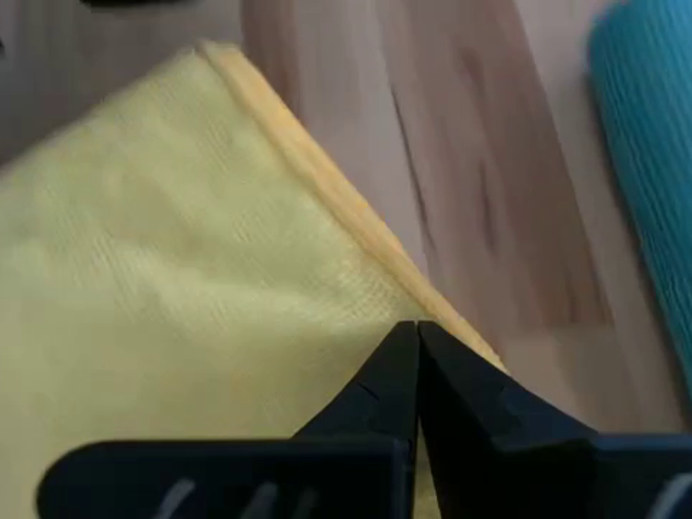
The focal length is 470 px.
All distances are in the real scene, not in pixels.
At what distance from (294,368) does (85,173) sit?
0.271 ft

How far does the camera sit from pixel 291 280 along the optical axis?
124mm

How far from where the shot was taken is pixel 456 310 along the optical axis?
122 millimetres

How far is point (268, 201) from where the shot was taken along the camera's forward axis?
129mm

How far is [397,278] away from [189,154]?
0.069 metres

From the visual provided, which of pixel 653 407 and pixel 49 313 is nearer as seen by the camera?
pixel 653 407

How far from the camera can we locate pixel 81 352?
128 mm

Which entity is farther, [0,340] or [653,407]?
[0,340]

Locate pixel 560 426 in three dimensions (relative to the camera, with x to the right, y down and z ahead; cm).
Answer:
(2.8, 2.2, 5.9)

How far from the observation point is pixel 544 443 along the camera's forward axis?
0.181 feet

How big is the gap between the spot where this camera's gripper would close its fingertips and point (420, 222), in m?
0.036

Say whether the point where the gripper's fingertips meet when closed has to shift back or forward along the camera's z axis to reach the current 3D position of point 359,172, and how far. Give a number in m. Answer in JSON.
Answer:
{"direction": "forward", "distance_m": 0.028}

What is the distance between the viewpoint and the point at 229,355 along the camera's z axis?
123mm

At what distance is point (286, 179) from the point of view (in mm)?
129

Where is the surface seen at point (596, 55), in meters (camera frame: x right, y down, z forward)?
(0.067, -0.055, 0.120)

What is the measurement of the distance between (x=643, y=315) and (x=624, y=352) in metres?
0.011

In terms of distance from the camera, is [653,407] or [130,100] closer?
[653,407]

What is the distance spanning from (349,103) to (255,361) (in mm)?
81

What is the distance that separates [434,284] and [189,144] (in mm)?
80

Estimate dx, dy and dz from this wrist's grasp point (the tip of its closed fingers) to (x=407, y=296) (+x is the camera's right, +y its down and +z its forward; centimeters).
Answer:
(-0.1, -0.9, 1.1)

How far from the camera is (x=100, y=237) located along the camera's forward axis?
0.434 feet

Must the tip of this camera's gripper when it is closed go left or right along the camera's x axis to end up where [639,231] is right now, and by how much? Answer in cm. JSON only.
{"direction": "right", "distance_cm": 5.8}

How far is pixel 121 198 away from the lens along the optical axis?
13.5 centimetres

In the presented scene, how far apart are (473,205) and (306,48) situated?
0.244ft

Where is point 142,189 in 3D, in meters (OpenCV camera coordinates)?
(-0.057, -0.020, 0.135)
